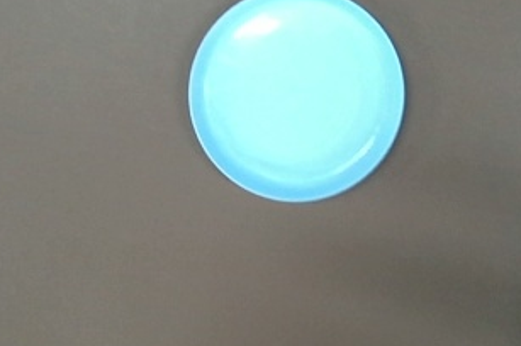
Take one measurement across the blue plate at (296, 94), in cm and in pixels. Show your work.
Real size: about 18.9 cm
Opposite edges: (189, 94), (404, 94)
Apparent size = 404 - 189 = 215 px
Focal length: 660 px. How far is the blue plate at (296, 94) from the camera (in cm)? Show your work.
Depth = focal length * real size / apparent size = 660 * 18.9 / 215 = 58.0 cm
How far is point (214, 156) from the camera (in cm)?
58.9
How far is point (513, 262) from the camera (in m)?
0.590
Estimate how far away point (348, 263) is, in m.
0.606
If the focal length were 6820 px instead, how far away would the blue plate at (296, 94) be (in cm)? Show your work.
Depth = focal length * real size / apparent size = 6820 * 18.9 / 215 = 599.5 cm
